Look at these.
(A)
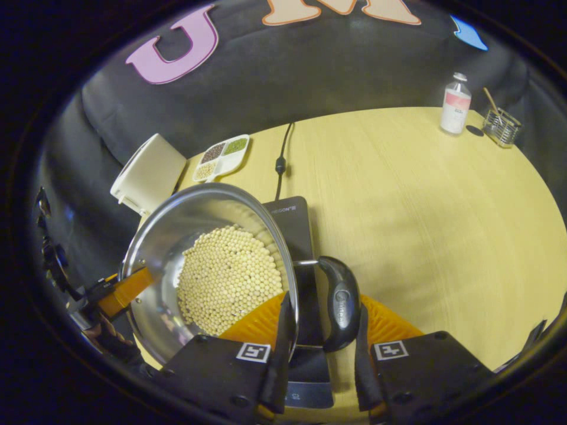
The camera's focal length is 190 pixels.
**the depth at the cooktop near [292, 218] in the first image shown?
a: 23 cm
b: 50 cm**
a

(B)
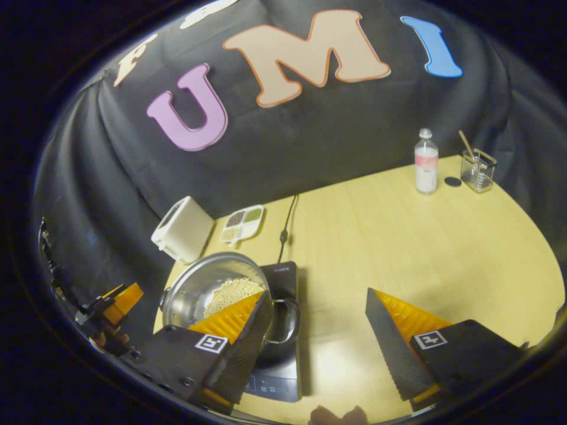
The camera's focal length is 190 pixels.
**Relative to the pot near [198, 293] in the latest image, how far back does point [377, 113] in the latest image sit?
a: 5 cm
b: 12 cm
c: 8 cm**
a

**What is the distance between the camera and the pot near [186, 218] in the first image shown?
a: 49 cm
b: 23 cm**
b

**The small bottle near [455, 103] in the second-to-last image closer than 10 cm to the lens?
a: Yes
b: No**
b

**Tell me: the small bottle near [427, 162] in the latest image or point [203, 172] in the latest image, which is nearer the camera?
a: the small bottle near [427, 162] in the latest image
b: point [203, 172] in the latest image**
a

